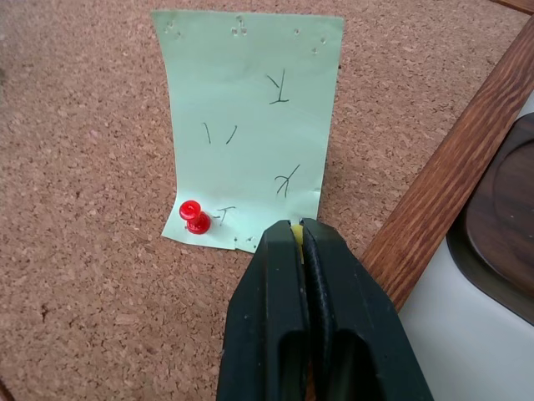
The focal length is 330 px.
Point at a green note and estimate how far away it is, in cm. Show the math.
Location: (249, 134)
Endpoints: (172, 129), (328, 135)
Size in pixels = sqrt((328 - 172)^2 + (135 - 129)^2) = 156 px
True size: about 4.9 cm
Depth = focal length * true size / size in pixels = 330 * 4.9 / 156 = 10.4 cm
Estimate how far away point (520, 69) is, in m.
0.145
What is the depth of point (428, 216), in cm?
11.1
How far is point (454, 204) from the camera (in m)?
0.113
